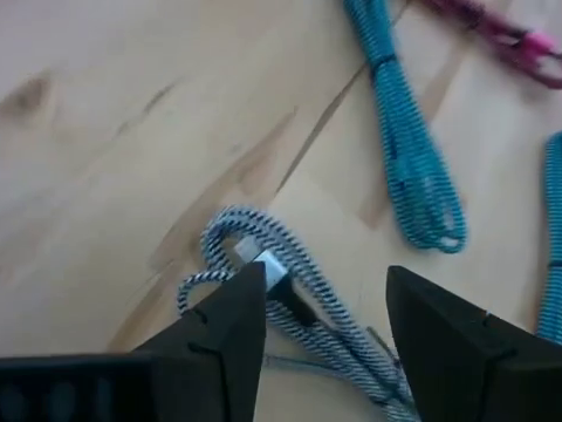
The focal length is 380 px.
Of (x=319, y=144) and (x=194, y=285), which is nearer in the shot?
(x=194, y=285)

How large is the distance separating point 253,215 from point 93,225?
0.165 feet

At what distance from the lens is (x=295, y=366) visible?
133 mm

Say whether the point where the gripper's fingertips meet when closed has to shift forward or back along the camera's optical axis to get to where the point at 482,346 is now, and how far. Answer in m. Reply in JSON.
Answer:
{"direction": "back", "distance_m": 0.049}

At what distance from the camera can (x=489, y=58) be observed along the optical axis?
0.22m

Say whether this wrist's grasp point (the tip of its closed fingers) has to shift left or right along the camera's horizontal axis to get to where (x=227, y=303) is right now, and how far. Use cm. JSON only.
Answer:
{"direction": "left", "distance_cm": 2.6}

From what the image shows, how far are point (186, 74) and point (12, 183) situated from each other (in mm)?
69

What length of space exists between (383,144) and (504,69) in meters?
0.12

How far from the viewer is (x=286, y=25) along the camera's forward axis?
0.549ft

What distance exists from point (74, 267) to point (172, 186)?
3.9 centimetres

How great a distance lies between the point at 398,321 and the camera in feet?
0.31

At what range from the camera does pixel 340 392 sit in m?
0.14

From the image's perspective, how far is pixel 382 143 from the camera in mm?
172

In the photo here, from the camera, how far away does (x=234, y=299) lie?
0.08 m

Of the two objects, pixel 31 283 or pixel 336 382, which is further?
pixel 336 382

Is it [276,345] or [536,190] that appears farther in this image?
[536,190]

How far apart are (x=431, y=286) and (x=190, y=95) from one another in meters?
0.11

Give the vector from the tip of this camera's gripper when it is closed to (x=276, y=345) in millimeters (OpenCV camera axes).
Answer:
(-16, 27, 25)

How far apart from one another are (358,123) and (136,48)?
95mm

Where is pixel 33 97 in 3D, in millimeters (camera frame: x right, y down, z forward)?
(-79, -36, 124)

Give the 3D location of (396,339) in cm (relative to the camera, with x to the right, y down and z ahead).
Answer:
(3.0, 3.3, 9.5)

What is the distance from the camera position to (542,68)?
233 mm

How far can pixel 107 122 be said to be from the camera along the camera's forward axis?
130 mm

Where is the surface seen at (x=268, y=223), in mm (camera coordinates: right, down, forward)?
(-4, 4, 123)

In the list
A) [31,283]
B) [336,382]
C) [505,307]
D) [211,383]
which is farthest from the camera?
[505,307]

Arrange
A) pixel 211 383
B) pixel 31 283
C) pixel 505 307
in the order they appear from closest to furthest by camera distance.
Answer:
1. pixel 211 383
2. pixel 31 283
3. pixel 505 307

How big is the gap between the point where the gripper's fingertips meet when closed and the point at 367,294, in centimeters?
4.9
